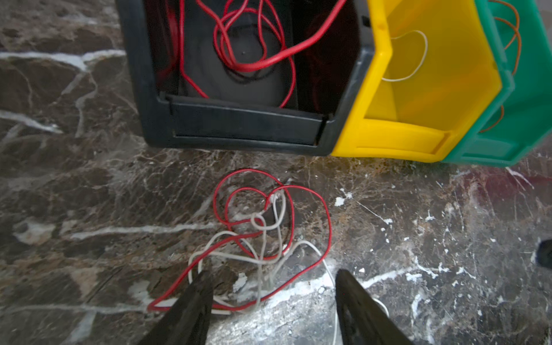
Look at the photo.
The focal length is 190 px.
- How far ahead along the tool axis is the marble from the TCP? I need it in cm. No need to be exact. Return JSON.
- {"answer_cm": 3}
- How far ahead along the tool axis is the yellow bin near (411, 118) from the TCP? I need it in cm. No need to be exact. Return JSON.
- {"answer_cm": 14}
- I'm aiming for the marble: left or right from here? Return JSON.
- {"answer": "left"}
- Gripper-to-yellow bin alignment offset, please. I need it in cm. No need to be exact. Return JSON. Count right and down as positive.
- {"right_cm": 14, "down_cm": -5}
